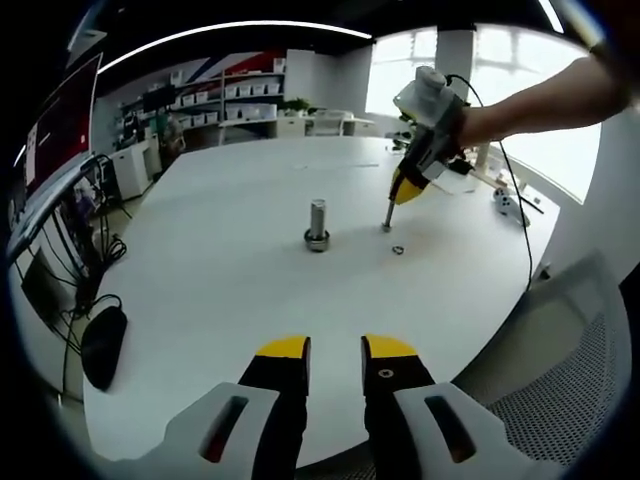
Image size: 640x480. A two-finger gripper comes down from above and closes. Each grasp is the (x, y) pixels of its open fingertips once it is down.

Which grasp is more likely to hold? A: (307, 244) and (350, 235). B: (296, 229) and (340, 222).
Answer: B

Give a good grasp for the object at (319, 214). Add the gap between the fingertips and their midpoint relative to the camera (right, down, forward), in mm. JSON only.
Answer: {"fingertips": [[305, 222], [330, 223]], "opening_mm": 34, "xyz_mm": [-20, -26, 281]}

